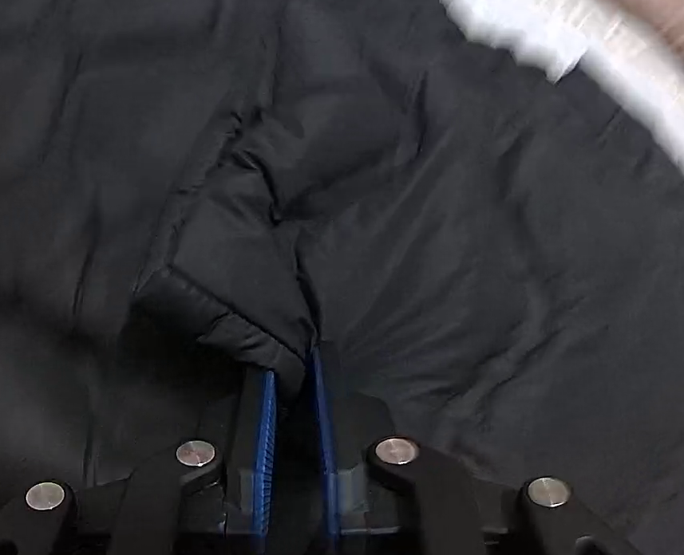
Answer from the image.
Q1. How far away does the jacket at 231,308 sit from the point where this was shot? (in m)
A1. I'd estimate 0.105 m.

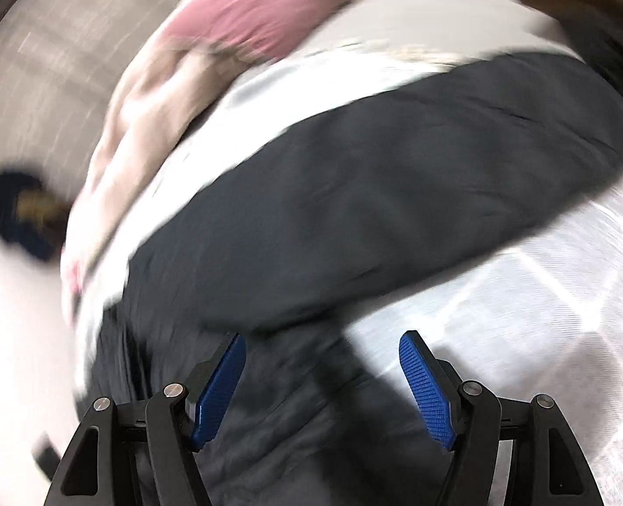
Q2. How far away does the spot at 458,240 sit from the point where this was shot? (in m)
A2. I'd estimate 0.144 m.

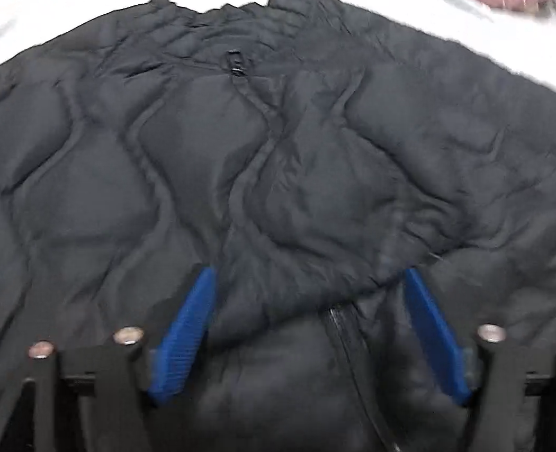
Q3. How far away does the black quilted puffer jacket at 268,181 sit from the point where this was shot? (in m)
A3. I'd estimate 0.159 m.

